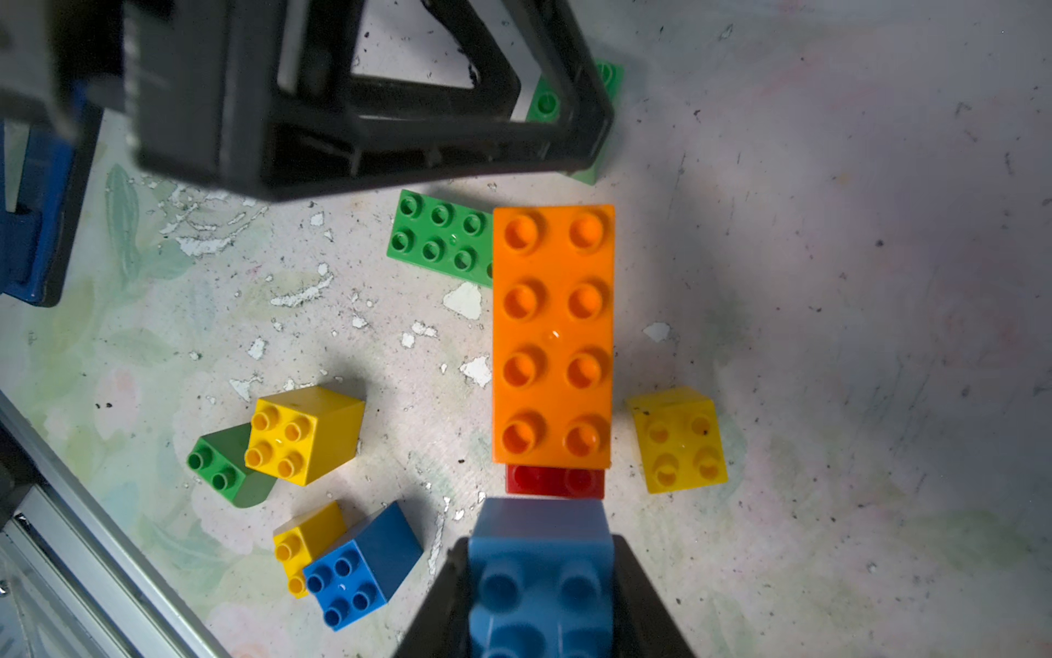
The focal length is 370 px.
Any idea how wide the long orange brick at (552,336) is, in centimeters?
About 3.1cm.
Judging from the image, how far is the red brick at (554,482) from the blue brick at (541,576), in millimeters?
Close to 29mm.
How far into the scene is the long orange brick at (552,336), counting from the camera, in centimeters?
Estimated at 9.4cm.
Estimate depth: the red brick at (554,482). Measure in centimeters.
That's 10.7cm.
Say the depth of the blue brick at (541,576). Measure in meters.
Its depth is about 0.079m.
